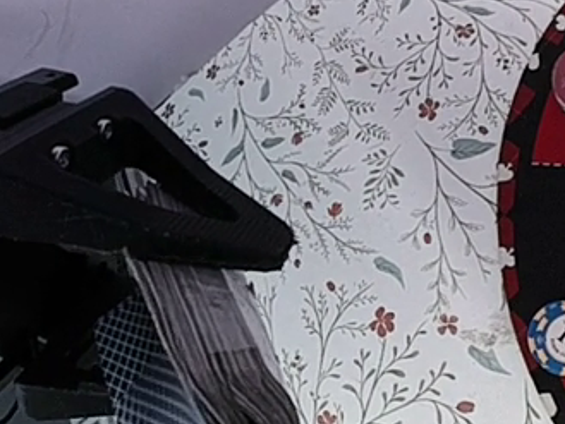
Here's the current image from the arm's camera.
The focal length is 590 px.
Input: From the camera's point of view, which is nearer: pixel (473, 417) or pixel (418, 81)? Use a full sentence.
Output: In this photo, of pixel (473, 417) and pixel (418, 81), the one closer to the camera is pixel (473, 417).
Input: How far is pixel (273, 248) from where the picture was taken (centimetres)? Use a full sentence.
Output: Relative to the camera, pixel (273, 248) sits at a depth of 14.6 centimeters.
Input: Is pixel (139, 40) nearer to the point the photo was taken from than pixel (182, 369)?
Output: No
